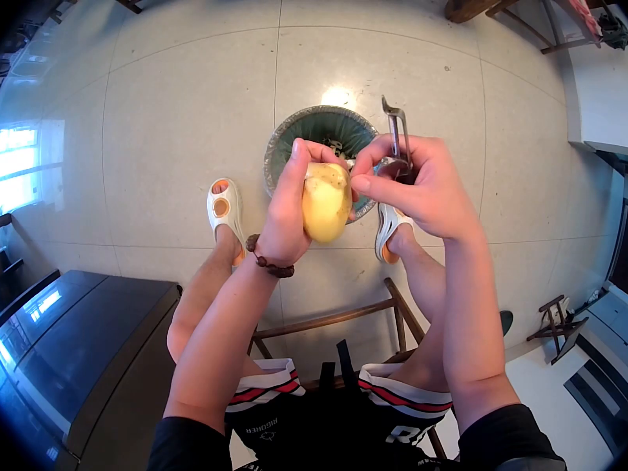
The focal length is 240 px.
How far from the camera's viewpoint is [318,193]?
0.22 m

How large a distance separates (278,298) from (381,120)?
733 mm

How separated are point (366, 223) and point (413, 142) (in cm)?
63.5

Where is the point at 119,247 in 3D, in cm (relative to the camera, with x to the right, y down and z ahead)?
(-88.6, 6.0, 83.0)

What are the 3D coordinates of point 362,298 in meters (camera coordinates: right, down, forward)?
(0.189, 0.245, 0.904)

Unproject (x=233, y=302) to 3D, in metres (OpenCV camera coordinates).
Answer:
(-0.086, 0.071, 0.240)

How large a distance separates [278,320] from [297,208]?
0.82 meters

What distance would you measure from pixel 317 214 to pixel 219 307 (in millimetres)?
144

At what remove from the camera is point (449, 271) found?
0.774ft

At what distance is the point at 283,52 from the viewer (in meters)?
0.62

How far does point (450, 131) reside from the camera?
0.70 meters

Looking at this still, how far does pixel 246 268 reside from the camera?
0.23 meters

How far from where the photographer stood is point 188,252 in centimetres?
83.6

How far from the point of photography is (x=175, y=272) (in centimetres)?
85.6

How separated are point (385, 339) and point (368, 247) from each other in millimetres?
488

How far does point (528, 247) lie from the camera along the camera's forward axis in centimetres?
84.5

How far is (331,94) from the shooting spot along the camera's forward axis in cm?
66.9

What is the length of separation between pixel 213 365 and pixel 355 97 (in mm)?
773
